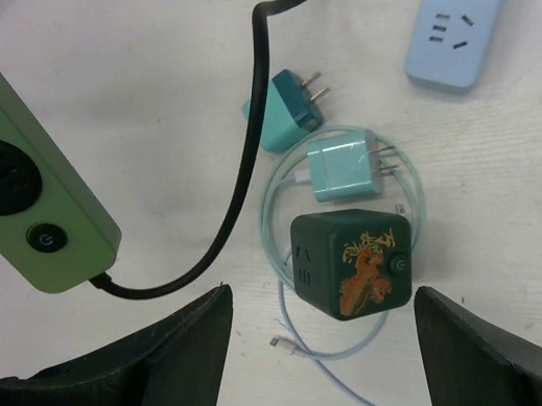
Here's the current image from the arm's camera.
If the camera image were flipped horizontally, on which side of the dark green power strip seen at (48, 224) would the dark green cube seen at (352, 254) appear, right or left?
left
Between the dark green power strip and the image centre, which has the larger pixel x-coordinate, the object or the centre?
the centre
